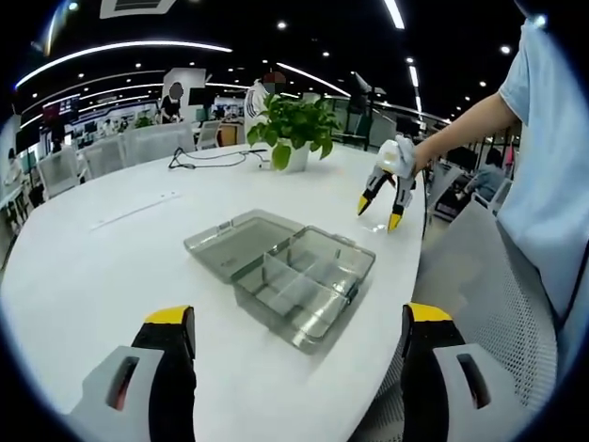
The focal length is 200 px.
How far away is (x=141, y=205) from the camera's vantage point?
1.323ft

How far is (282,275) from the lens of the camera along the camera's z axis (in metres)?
0.234

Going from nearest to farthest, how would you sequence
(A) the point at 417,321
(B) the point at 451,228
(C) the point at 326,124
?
1. (A) the point at 417,321
2. (B) the point at 451,228
3. (C) the point at 326,124

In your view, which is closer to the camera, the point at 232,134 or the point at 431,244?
the point at 431,244

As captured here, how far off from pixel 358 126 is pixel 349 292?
7.038ft

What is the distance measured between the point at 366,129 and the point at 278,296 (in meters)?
2.150

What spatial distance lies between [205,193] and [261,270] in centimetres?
35.3

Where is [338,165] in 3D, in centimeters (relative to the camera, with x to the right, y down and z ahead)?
(22.2, -28.4, 96.3)

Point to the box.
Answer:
(306,279)

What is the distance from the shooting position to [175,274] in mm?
242

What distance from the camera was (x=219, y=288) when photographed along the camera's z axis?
23.7 cm

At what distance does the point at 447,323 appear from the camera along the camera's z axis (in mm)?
70

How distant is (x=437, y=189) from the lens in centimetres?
115.5

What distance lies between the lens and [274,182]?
0.614 m

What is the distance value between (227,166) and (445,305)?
31.50 inches

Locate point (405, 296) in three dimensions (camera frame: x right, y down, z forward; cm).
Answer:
(16.5, 11.4, 24.8)

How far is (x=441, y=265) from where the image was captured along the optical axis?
26.9 cm

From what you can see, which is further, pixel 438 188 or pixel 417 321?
pixel 438 188
